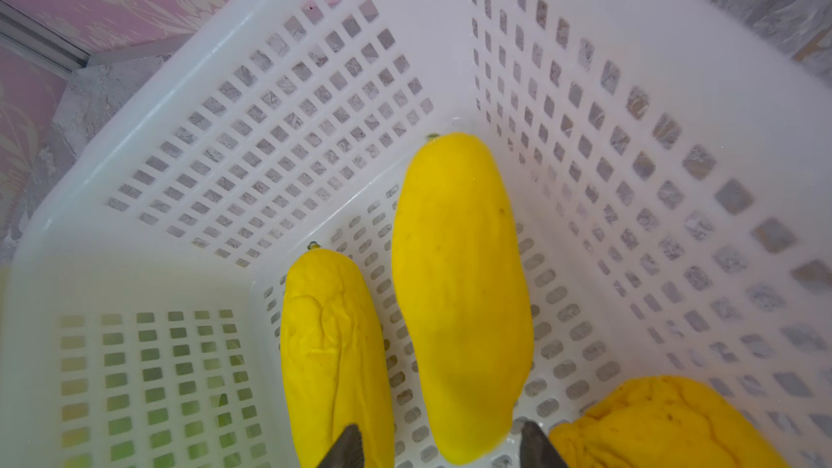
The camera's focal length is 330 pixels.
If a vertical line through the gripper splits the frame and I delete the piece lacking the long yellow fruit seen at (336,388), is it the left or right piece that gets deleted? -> right
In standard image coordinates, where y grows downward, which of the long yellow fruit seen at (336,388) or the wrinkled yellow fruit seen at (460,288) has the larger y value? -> the long yellow fruit
